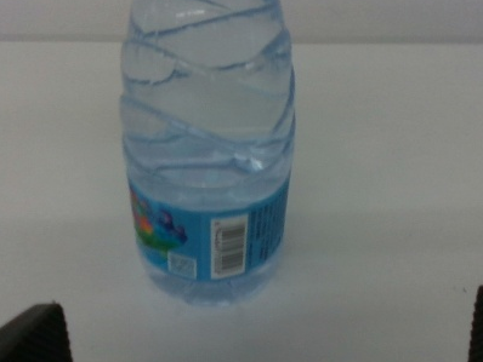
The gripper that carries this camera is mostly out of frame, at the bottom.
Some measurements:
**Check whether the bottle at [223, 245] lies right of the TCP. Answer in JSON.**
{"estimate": false}

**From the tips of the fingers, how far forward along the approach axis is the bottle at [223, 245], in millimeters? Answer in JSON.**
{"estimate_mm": 86}

